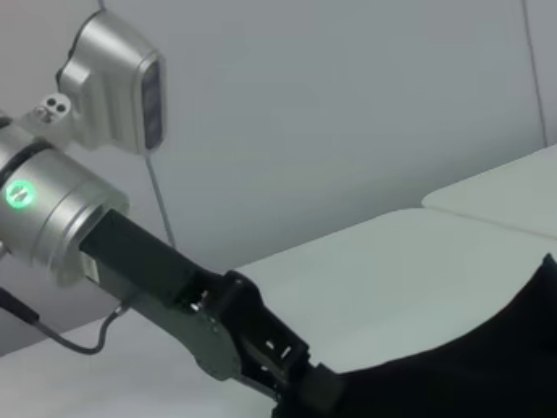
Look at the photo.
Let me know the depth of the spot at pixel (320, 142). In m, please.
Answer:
From the viewpoint of this photo, the spot at pixel (320, 142) is 0.894 meters away.
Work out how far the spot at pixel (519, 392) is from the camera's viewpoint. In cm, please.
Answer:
The spot at pixel (519, 392) is at a depth of 49.9 centimeters.
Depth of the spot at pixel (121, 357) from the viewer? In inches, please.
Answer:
The distance from the camera to the spot at pixel (121, 357) is 28.0 inches.
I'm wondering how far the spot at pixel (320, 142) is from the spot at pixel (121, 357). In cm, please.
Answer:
The distance of the spot at pixel (121, 357) from the spot at pixel (320, 142) is about 29.1 centimeters.
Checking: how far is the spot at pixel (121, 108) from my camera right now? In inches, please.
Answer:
Relative to the camera, the spot at pixel (121, 108) sits at a depth of 22.1 inches.
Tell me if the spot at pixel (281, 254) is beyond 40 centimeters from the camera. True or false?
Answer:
True
